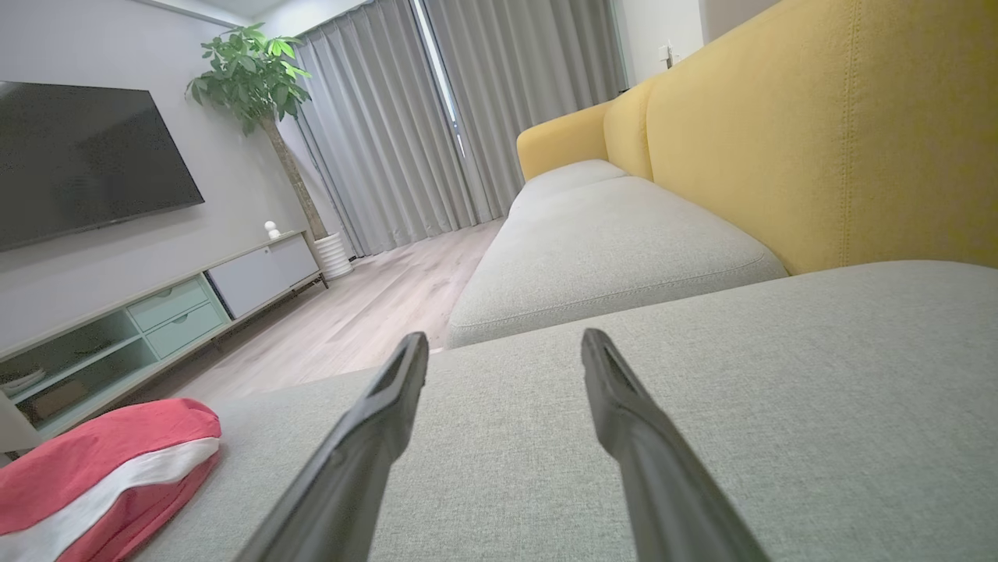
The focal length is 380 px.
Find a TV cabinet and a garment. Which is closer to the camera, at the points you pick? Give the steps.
TV cabinet: at (157, 312), depth ≈ 184.9 cm
Garment: at (102, 468), depth ≈ 31.5 cm
Comparison: 31.5 < 184.9
Closer to the camera: garment
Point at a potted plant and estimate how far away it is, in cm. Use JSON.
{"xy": [257, 78], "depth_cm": 272.2}
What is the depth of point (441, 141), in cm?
354.9
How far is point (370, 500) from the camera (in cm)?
8.1
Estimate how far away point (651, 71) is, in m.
2.311
